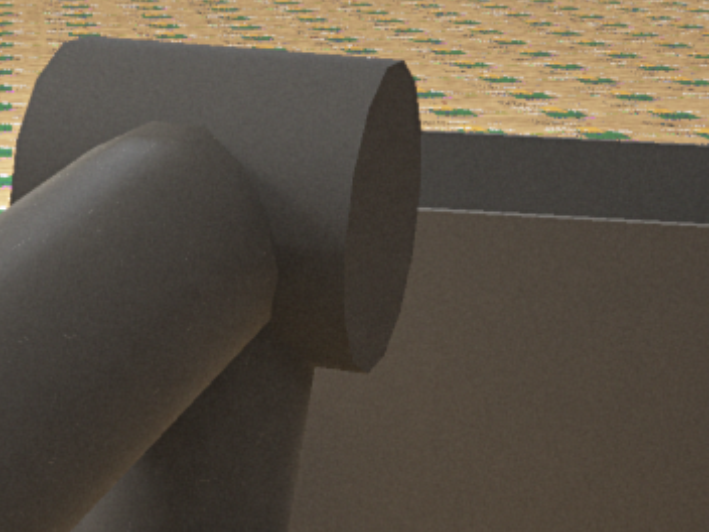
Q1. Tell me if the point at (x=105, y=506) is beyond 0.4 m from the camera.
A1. Yes

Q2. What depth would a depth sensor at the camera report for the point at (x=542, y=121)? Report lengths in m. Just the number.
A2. 2.563

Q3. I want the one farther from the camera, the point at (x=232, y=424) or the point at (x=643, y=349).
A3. point at (x=643, y=349)

